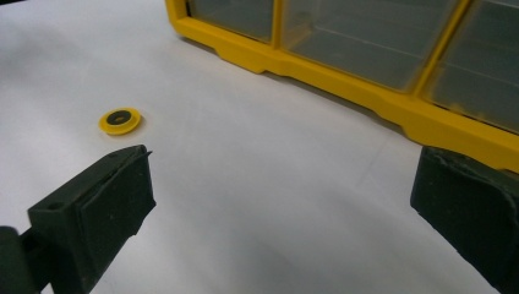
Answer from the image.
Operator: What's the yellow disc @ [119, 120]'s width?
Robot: It's about 2.9 cm across.
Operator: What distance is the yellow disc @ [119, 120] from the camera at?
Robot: Estimated at 19.6 cm.
